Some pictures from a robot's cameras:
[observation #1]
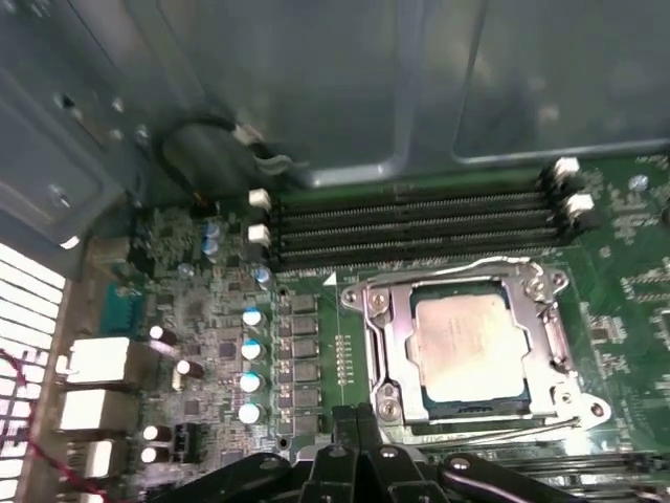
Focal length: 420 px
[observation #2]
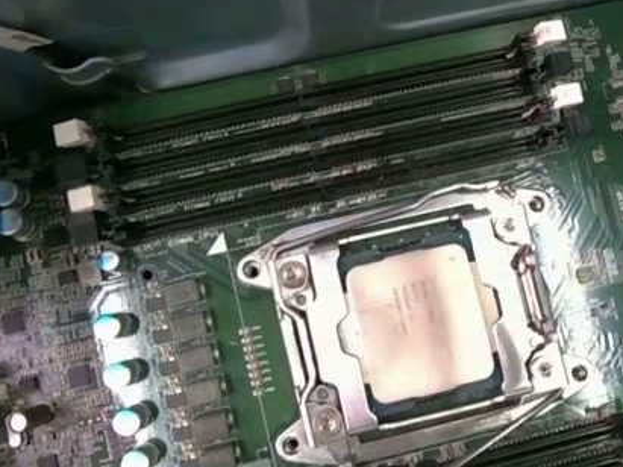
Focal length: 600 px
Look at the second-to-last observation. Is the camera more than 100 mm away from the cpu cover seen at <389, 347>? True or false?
True
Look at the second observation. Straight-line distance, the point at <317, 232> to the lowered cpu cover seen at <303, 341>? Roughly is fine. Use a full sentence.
From the point at <317, 232> to the lowered cpu cover seen at <303, 341> it is 34 mm.
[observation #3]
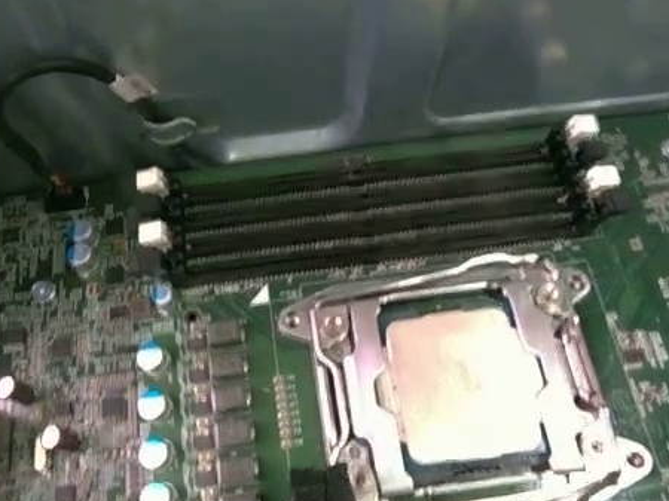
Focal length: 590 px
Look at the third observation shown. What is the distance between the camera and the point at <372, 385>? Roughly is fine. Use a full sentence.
From where the picture was taken, the point at <372, 385> is about 177 mm away.
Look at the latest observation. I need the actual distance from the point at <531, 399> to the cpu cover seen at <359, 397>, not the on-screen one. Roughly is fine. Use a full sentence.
The real-world distance between the point at <531, 399> and the cpu cover seen at <359, 397> is approximately 50 mm.
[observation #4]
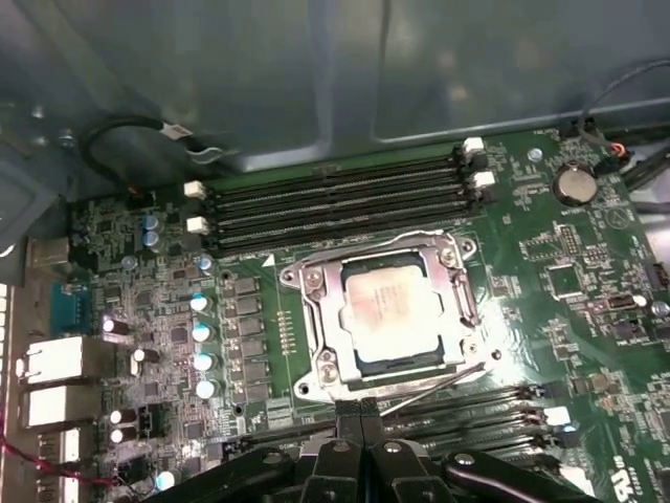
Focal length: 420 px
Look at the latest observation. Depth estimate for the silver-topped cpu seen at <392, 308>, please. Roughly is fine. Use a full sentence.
The silver-topped cpu seen at <392, 308> appears at a camera distance of 200 mm.
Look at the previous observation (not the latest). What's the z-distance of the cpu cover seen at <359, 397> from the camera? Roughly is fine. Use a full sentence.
The distance between the lens and the cpu cover seen at <359, 397> is 176 mm.
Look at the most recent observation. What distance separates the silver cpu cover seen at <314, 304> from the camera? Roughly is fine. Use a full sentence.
The range from the camera to the silver cpu cover seen at <314, 304> is 204 mm.
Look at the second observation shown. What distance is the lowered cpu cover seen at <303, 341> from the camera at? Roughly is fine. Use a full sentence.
Looking through the camera, the lowered cpu cover seen at <303, 341> is about 184 mm away.
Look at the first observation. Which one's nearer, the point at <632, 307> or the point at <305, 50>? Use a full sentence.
Looking at the point at <632, 307> and the point at <305, 50>, what sits nearer the lens is the point at <305, 50>.
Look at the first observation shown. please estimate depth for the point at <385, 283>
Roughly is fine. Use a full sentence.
Measured from the camera, the point at <385, 283> is 190 mm away.
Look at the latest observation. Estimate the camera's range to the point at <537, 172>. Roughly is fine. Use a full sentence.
The camera depth at the point at <537, 172> is 229 mm.
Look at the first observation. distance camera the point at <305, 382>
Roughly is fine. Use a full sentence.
The point at <305, 382> has a depth from the camera of 176 mm.
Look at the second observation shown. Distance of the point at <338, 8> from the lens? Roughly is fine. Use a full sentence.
The picture puts the point at <338, 8> at a depth of 175 mm.
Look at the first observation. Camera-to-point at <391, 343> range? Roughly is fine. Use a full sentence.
Measured from the camera, the point at <391, 343> is 178 mm away.
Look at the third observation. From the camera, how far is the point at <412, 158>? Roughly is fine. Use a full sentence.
From the lens, the point at <412, 158> is about 216 mm away.
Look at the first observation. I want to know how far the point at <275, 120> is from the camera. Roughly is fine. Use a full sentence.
The distance from the camera to the point at <275, 120> comes out to 182 mm.
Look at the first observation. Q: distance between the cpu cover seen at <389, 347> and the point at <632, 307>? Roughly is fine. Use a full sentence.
The straight-line distance between the cpu cover seen at <389, 347> and the point at <632, 307> is 107 mm.
